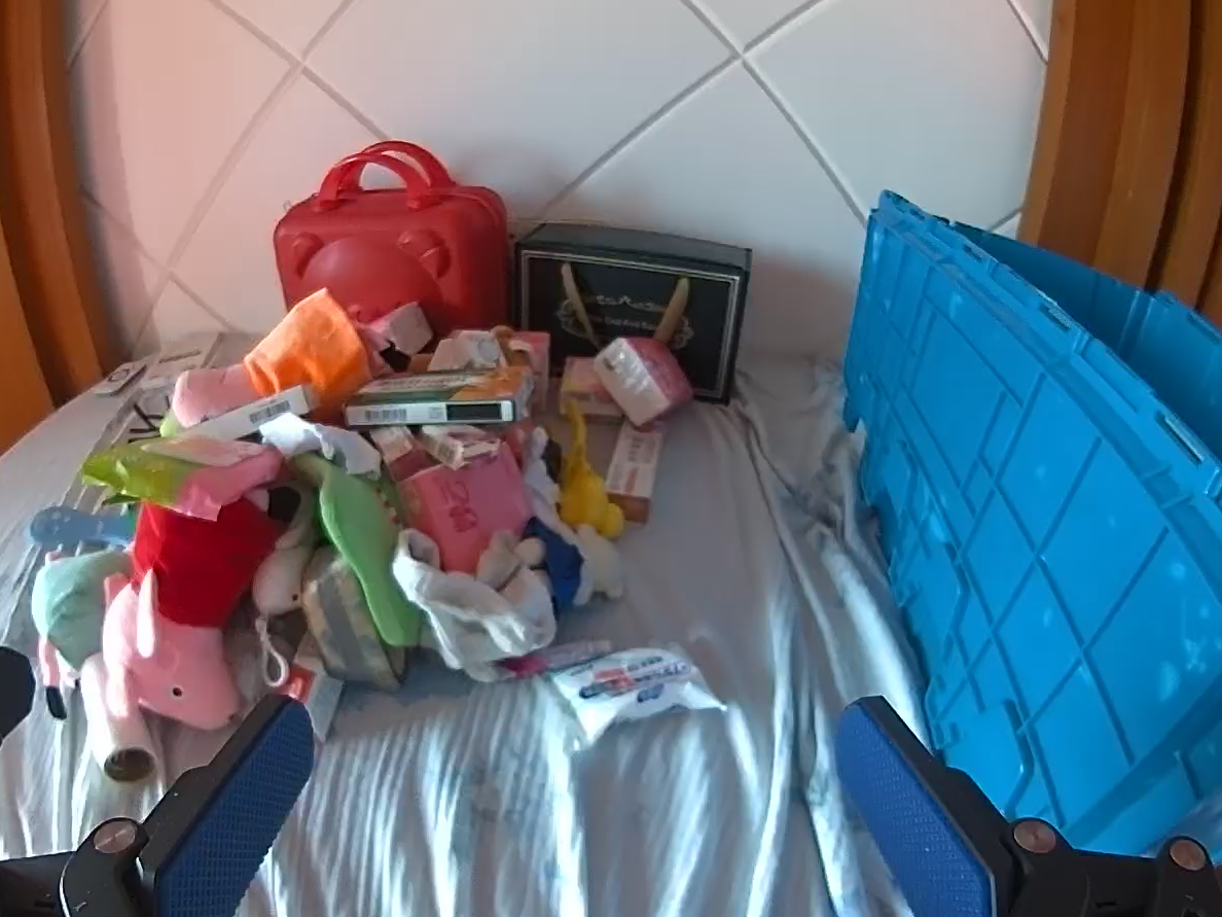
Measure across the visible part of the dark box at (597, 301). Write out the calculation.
Real size ≈ 30.4 cm
Edges: (514, 287), (739, 326)
Size in the image = √((739 - 514)² + (326 - 287)²) = 228 px
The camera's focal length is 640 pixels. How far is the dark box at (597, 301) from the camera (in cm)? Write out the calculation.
Distance = focal length · real size / size in the image = 640 · 30.4 / 228 = 85.3 cm
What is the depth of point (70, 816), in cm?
34.3
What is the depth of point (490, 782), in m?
0.417
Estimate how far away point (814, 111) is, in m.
0.745
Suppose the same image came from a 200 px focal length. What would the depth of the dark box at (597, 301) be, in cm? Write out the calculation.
Distance = focal length · real size / size in the image = 200 · 30.4 / 228 = 26.7 cm
